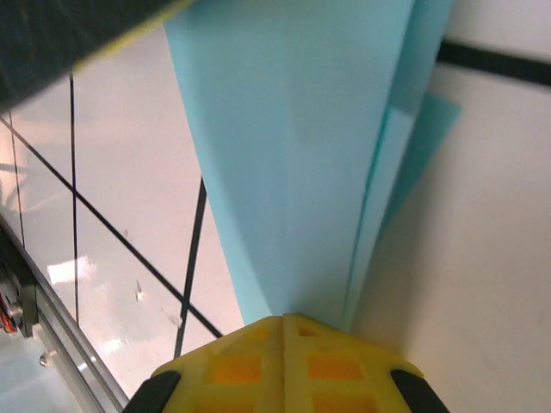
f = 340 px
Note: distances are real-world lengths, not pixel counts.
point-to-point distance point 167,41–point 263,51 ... 1.7 in
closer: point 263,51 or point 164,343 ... point 263,51
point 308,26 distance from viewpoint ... 2.8 in
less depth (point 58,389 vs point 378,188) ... point 378,188
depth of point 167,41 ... 4.1 in
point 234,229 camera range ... 4.0 in
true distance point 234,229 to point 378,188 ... 1.9 in
